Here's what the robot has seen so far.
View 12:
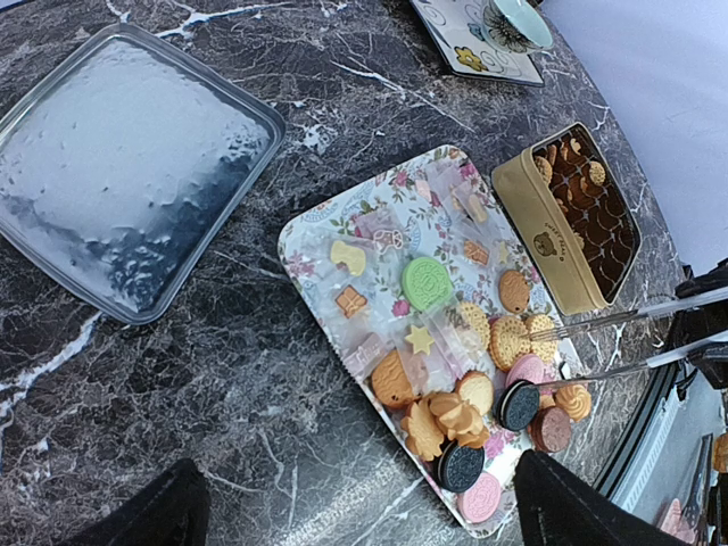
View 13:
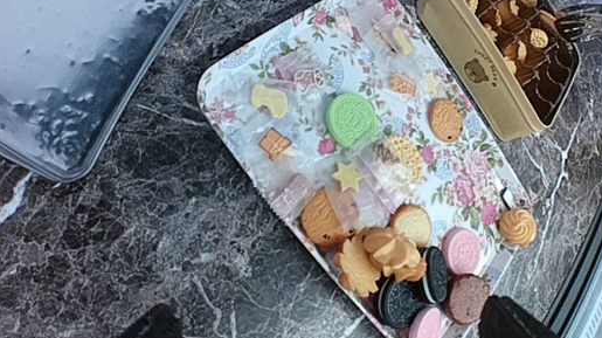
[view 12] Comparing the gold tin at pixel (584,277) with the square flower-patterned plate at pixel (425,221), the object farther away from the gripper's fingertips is the gold tin.
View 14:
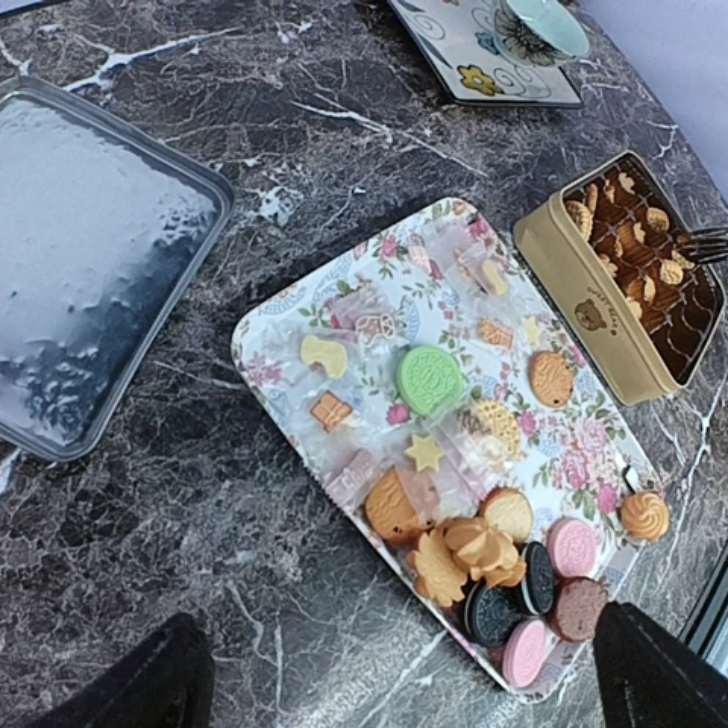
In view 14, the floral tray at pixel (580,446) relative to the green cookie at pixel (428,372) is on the right.
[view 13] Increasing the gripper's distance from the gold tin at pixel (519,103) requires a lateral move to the left.
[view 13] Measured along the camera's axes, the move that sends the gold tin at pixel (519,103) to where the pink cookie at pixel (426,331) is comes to 11.0cm to the left, 17.8cm down and 8.5cm back.
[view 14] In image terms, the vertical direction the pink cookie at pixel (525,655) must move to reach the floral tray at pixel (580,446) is up.
